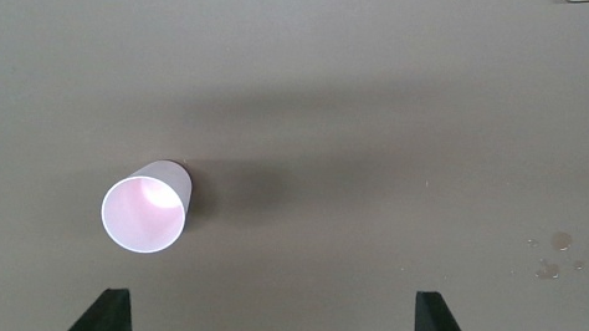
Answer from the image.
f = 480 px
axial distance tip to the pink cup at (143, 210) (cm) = 33
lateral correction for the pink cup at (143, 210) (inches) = 6 to the left
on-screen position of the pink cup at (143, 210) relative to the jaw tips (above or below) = above
